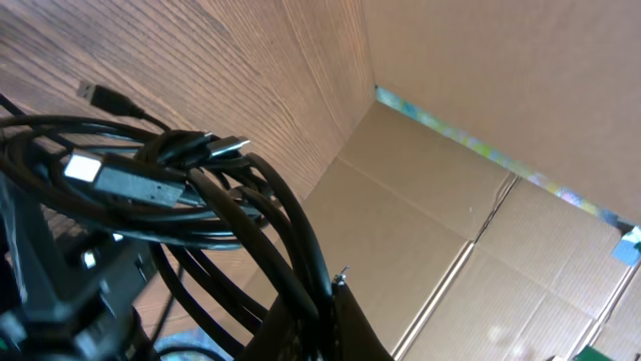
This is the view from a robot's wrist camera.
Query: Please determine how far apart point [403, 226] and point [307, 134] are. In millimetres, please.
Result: Roughly 368 mm
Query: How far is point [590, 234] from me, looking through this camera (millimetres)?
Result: Roughly 777 mm
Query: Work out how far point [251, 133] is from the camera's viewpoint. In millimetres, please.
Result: Roughly 576 mm
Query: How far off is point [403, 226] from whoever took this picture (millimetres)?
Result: Roughly 891 mm
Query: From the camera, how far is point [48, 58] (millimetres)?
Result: Roughly 277 mm
